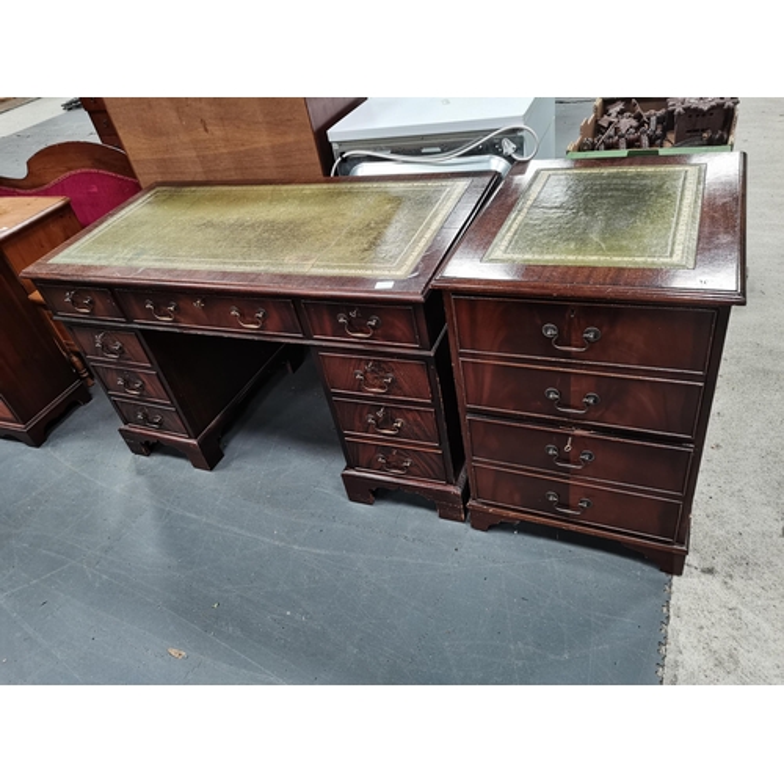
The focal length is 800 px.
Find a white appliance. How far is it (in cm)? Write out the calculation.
Position in the image: (442, 134)
Endpoints: (330, 141), (554, 127)
Size in pixels = √((554 - 330)² + (141 - 127)²) = 224 px
Actual size ≈ 62.6 cm
Depth = focal length × actual size / size in pixels = 800 × 62.6 / 224 = 223.6 cm
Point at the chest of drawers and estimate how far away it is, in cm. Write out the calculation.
Position in the image: (595, 342)
Endpoints: (563, 527), (626, 160)
Size in pixels = √((626 - 563)² + (527 - 160)²) = 372 px
Actual size ≈ 77.4 cm
Depth = focal length × actual size / size in pixels = 800 × 77.4 / 372 = 166.5 cm
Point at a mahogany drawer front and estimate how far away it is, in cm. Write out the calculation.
Position in the image: (585, 331)
Endpoints: (457, 322), (711, 341)
Size in pixels = √((711 - 457)² + (341 - 322)²) = 255 px
Actual size ≈ 50.0 cm
Depth = focal length × actual size / size in pixels = 800 × 50.0 / 255 = 156.9 cm
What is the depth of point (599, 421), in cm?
171.0
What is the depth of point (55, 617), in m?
2.078
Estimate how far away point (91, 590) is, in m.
2.128
